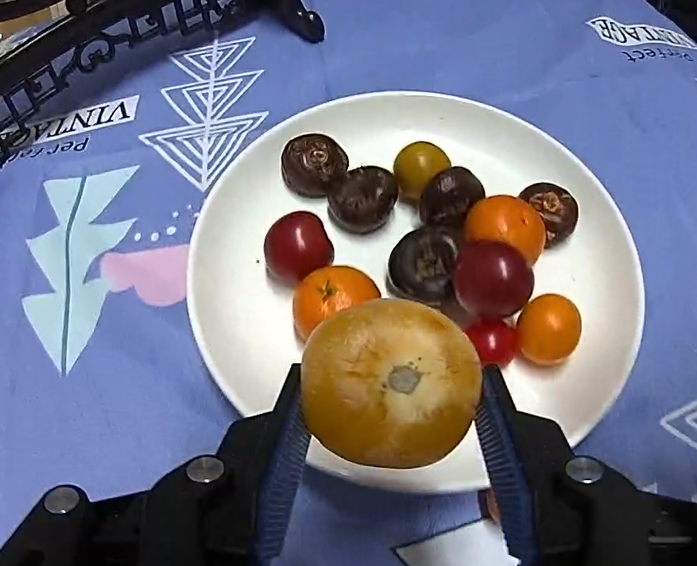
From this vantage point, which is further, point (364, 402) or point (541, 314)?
point (541, 314)

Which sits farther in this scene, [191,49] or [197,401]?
[191,49]

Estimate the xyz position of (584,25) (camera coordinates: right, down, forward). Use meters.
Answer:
(0.240, -0.266, 0.411)

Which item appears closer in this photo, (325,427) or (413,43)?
(325,427)

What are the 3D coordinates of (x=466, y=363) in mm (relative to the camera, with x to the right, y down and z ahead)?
(26, 18, 106)

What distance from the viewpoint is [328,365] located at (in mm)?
104

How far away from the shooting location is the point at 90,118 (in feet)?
1.237

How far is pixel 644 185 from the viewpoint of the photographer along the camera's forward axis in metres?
0.312

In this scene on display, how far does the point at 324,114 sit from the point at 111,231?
16.8 centimetres

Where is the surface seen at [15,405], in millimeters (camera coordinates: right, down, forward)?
(-213, 80, 251)

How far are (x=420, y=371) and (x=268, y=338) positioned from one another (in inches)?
6.61

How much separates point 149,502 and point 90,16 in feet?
1.307

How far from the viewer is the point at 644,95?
0.357 metres

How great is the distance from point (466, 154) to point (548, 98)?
0.113 meters

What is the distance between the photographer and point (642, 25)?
413mm

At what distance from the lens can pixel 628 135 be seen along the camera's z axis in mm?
336

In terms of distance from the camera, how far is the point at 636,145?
13.01 inches

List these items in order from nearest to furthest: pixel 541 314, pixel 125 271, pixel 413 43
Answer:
pixel 541 314
pixel 125 271
pixel 413 43

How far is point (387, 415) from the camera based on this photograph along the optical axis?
99mm

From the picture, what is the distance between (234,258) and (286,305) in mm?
41

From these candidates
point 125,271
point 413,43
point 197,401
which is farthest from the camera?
point 413,43

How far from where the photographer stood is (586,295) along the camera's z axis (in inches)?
10.42

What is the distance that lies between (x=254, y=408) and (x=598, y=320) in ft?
0.625
